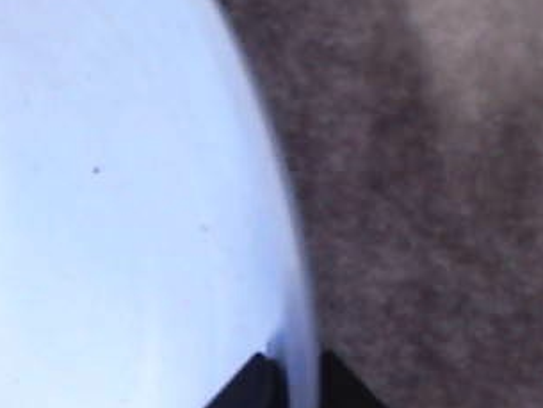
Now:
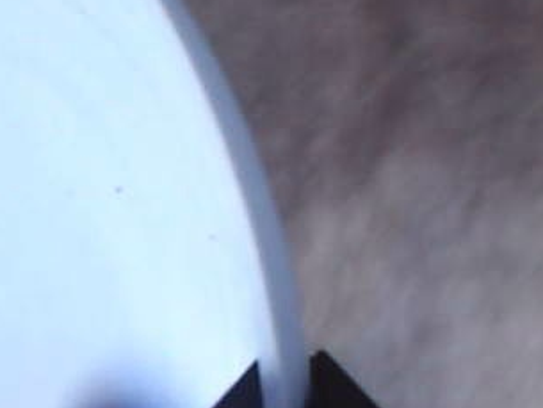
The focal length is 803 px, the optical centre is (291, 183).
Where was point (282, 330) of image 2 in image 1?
moved
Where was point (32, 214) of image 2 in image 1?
out of view
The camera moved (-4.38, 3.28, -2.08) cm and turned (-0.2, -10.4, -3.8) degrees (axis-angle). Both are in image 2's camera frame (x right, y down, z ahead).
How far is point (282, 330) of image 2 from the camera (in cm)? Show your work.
Same point in image 1: it moved, so can't triangulate
Depth by eye ≈ 9.9 cm
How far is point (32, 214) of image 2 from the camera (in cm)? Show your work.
Same point in image 1: out of view, so can't triangulate
Depth by eye ≈ 16.7 cm
